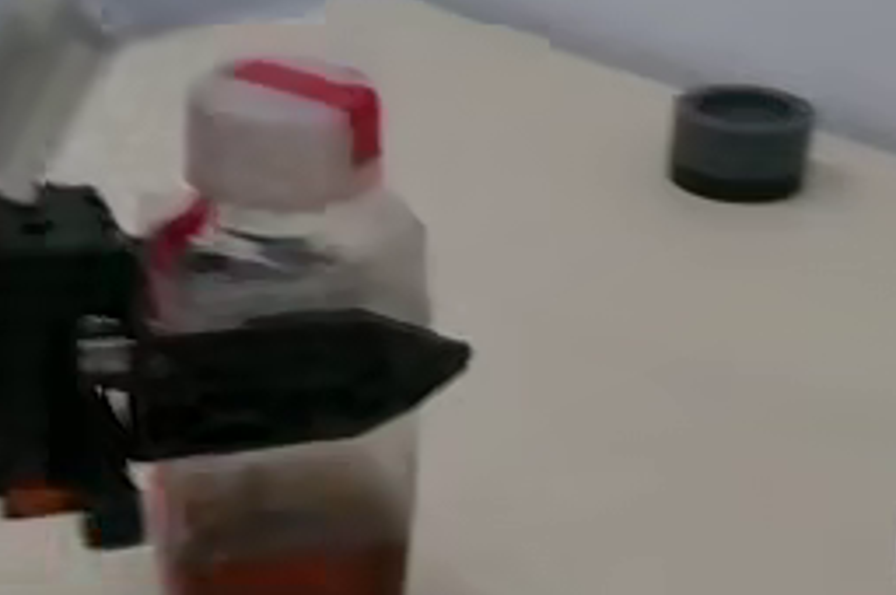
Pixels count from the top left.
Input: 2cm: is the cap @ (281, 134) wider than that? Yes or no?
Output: yes
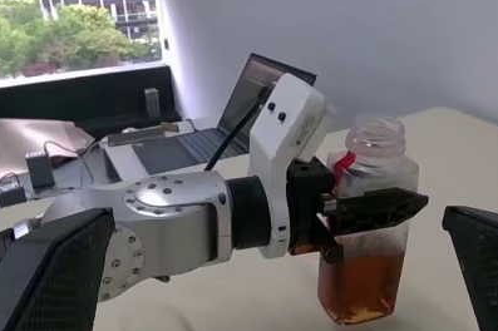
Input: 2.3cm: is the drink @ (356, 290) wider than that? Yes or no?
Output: yes
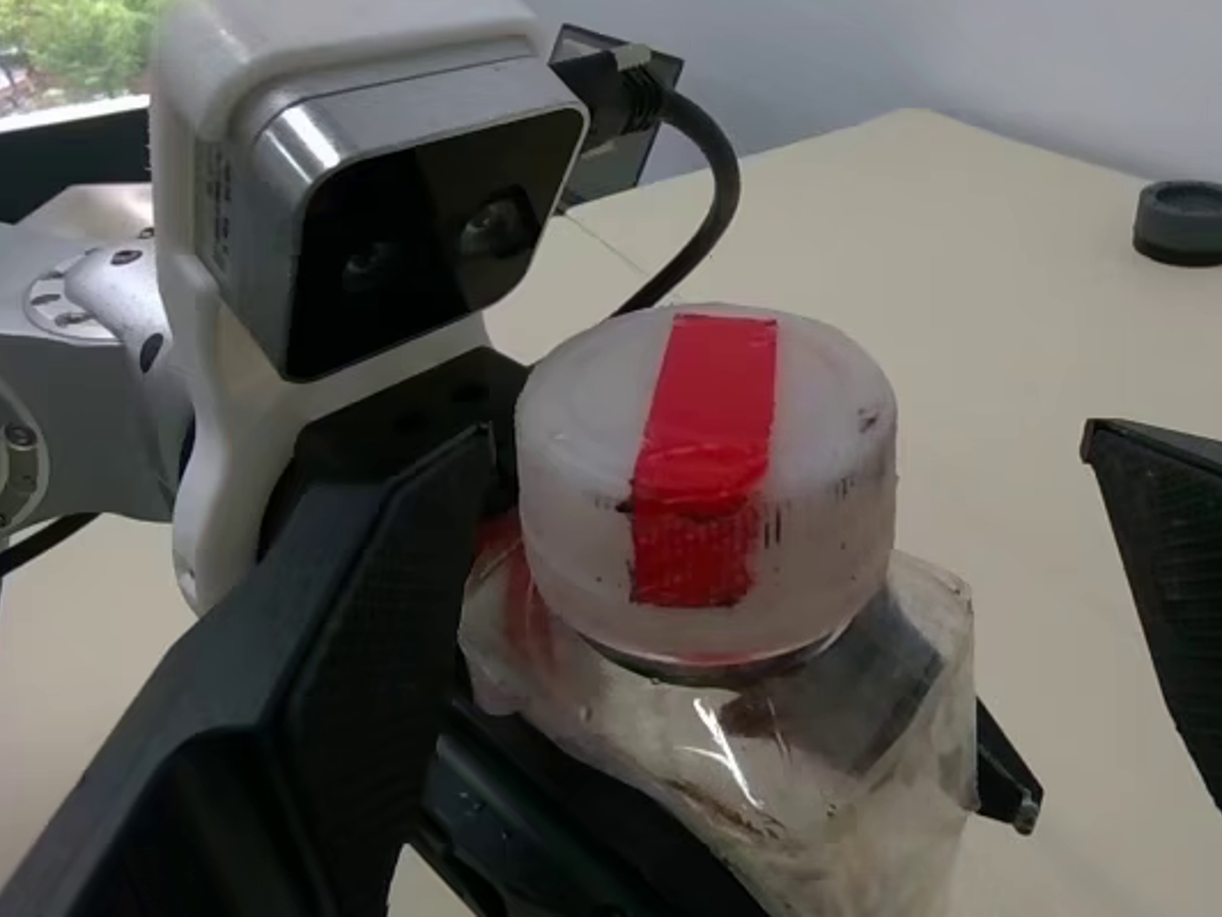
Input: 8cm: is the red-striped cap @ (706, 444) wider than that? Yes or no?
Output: no
